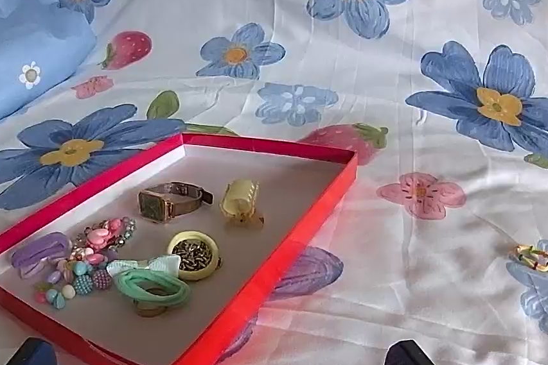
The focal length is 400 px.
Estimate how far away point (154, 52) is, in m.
0.68
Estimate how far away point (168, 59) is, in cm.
65.8
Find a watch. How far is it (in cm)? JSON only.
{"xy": [157, 208], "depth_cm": 32.4}
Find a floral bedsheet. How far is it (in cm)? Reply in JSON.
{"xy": [525, 89], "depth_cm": 44.9}
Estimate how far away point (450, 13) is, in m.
0.47
